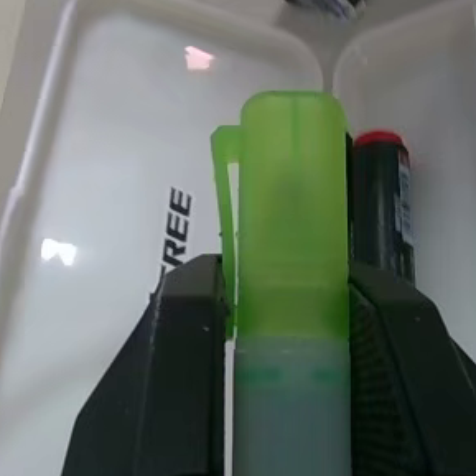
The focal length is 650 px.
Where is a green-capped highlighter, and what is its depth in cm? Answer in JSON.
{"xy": [285, 246], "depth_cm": 8.9}
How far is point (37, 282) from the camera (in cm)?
16.6
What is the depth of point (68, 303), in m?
0.17
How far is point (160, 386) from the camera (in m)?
0.07
